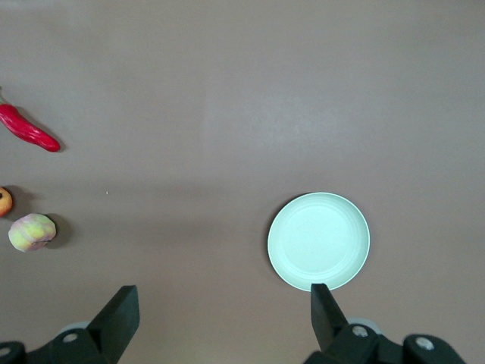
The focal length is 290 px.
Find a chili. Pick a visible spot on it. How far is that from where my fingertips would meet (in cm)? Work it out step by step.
Where the fingertips would meet: pixel (225, 290), depth ≈ 16.4 cm
Chili: pixel (16, 123), depth ≈ 57.1 cm
Forward = object depth - fingertip depth = 57.1 - 16.4 = 40.7 cm
Right of the fingertips ≈ -43.8 cm
Down from the fingertips ≈ -17.8 cm
Straight-line distance = √(forward² + right² + down²) = √(40.7² + (-43.8)² + (-17.8)²) = 62.4 cm
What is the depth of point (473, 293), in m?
0.676
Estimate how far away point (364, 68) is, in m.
0.619
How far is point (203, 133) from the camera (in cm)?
63.0
